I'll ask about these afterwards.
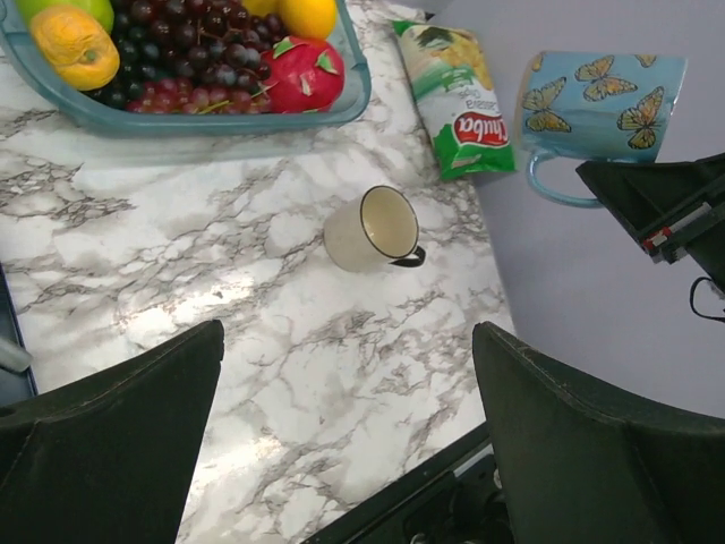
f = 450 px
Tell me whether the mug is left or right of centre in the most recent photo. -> right
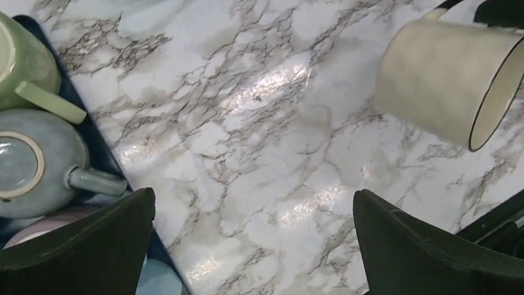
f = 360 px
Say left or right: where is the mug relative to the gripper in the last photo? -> right
